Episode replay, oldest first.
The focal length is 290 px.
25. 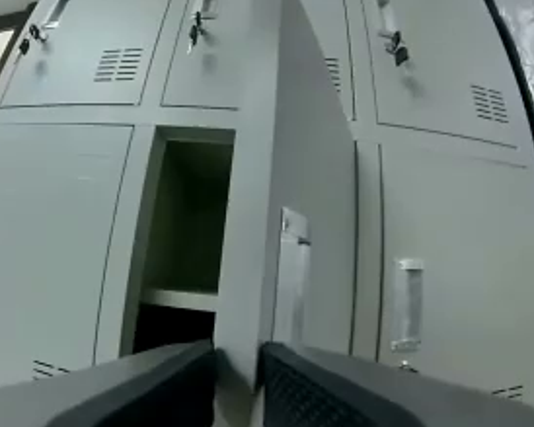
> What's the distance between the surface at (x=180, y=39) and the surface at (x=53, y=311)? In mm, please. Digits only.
426
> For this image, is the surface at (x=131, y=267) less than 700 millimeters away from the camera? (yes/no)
Yes.
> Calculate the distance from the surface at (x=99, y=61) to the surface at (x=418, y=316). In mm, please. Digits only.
577
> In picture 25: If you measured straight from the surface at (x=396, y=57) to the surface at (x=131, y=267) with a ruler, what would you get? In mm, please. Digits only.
463
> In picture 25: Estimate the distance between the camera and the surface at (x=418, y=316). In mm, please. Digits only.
335
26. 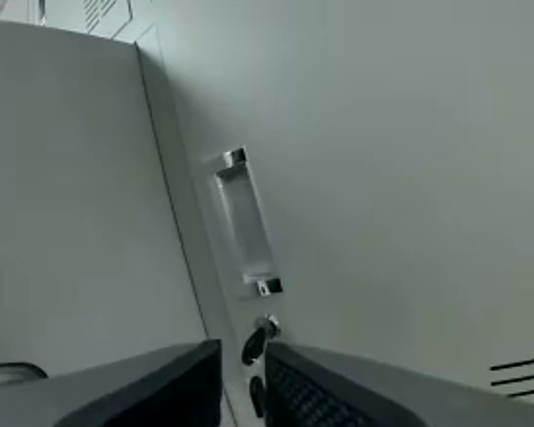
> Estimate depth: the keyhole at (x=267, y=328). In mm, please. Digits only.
211
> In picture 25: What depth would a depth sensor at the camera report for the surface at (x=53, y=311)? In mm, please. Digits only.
304
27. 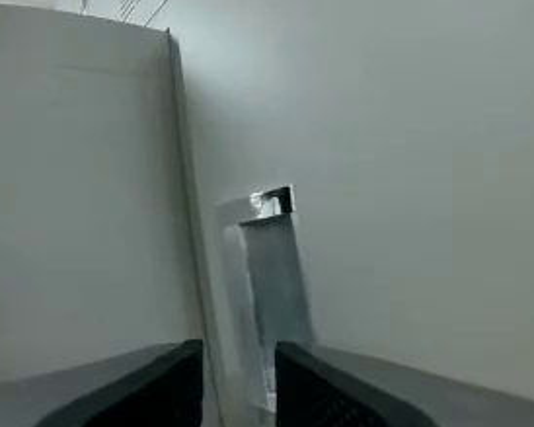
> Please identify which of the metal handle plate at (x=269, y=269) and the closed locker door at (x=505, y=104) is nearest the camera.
closed locker door
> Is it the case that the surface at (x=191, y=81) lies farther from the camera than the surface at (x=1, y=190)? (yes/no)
Yes.
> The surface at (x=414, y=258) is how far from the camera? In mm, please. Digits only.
101
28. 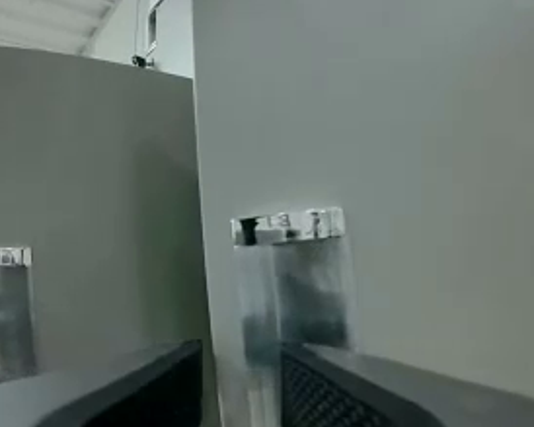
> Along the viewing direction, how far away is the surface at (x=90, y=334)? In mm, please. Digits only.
165
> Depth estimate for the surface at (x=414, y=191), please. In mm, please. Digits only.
113
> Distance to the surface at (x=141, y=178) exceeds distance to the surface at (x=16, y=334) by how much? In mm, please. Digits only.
71
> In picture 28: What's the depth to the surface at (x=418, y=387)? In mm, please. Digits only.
70
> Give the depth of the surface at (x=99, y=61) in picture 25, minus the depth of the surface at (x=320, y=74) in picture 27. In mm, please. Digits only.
265
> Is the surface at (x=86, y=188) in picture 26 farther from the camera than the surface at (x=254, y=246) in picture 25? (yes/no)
Yes.
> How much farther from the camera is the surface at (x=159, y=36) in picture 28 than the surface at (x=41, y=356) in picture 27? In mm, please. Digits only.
334
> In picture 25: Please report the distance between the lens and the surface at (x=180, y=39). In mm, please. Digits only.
401
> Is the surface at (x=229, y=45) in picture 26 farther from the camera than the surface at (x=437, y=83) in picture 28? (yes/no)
Yes.
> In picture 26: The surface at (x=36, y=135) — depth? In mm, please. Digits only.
172
